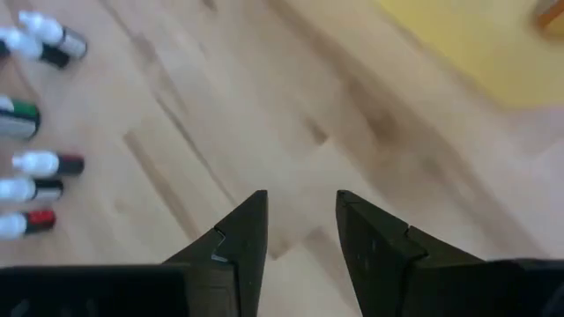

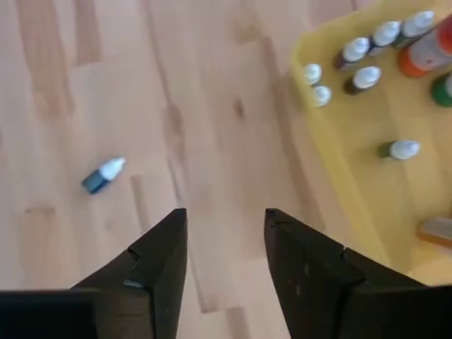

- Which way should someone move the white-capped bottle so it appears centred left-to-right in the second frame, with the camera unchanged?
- Left.
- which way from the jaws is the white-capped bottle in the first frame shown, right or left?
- Left.
